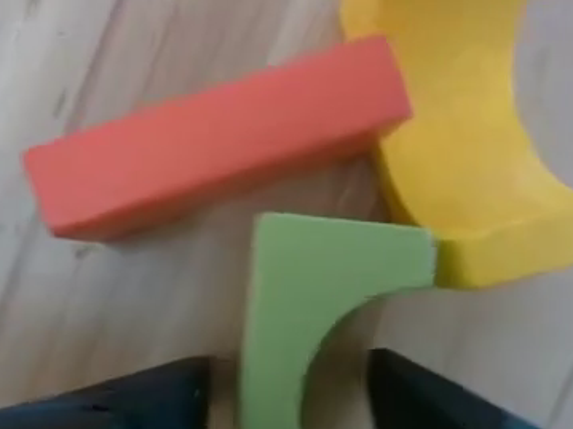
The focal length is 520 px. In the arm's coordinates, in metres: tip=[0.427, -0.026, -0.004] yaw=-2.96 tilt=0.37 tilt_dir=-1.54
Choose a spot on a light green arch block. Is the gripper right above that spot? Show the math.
Light green arch block: at (272, 375)
Spot straight below the gripper: (285, 374)
Offset right in the image ≈ -0.007 m
Offset up in the image ≈ 0.005 m
Image right, in the arm's axes = (cos(yaw), sin(yaw)) = (cos(-2.96), sin(-2.96)) = (-0.984, -0.181)
Image up, in the arm's axes = (-sin(yaw), cos(yaw)) = (0.181, -0.984)
Move = offset right × image right + offset up × image up = -0.007 × (-0.984, -0.181) + 0.005 × (0.181, -0.984) = (0.008, -0.004) m
New position = tip + move = (0.427, -0.026) + (0.008, -0.004) = (0.435, -0.030) m
Length of the move = √(0.008² + (-0.004)²) = 0.009 m
Lined up (within 0.02 m)? 0.009 < 0.02, so yes
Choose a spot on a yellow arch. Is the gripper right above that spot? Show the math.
Yellow arch: at (489, 168)
Spot straight below the gripper: (285, 374)
Offset right in the image ≈ 0.041 m
Offset up in the image ≈ 0.043 m
Image right, in the arm's axes = (cos(yaw), sin(yaw)) = (cos(-2.96), sin(-2.96)) = (-0.984, -0.181)
Image up, in the arm's axes = (-sin(yaw), cos(yaw)) = (0.181, -0.984)
Move = offset right × image right + offset up × image up = 0.041 × (-0.984, -0.181) + 0.043 × (0.181, -0.984) = (-0.033, -0.050) m
New position = tip + move = (0.427, -0.026) + (-0.033, -0.050) = (0.394, -0.076) m
Length of the move = √((-0.033)² + (-0.050)²) = 0.060 m
Lined up (within 0.02 m)? 0.060 ≥ 0.02, so no
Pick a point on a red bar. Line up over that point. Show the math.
Red bar: at (219, 136)
Spot straight below the gripper: (285, 374)
Offset right in the image ≈ -0.015 m
Offset up in the image ≈ 0.041 m
Image right, in the arm's axes = (cos(yaw), sin(yaw)) = (cos(-2.96), sin(-2.96)) = (-0.984, -0.181)
Image up, in the arm's axes = (-sin(yaw), cos(yaw)) = (0.181, -0.984)
Move = offset right × image right + offset up × image up = -0.015 × (-0.984, -0.181) + 0.041 × (0.181, -0.984) = (0.022, -0.038) m
New position = tip + move = (0.427, -0.026) + (0.022, -0.038) = (0.449, -0.064) m
Length of the move = √(0.022² + (-0.038)²) = 0.044 m
Already lined up (within 0.02 m)? 0.044 ≥ 0.02, so no
